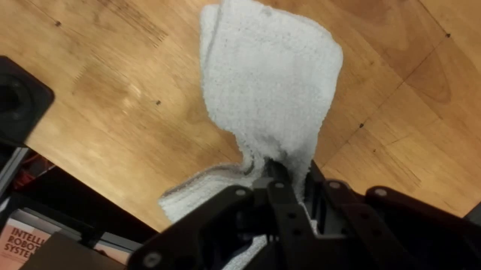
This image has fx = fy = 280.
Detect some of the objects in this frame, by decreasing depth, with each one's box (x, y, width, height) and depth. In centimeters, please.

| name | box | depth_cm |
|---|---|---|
| book | [0, 209, 140, 61] | 68.3 |
| black plastic base | [0, 56, 54, 91] | 32.0 |

